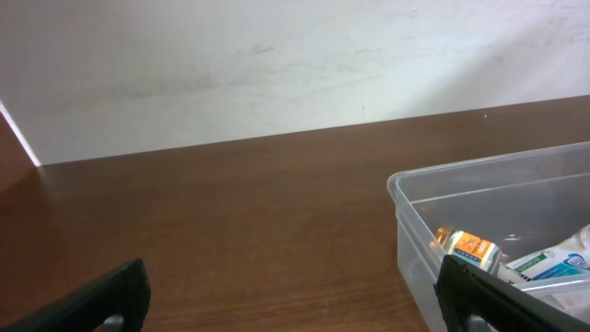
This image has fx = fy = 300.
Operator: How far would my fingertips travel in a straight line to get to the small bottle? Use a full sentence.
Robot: From the end effector fingertips to the small bottle it is 0.220 meters.
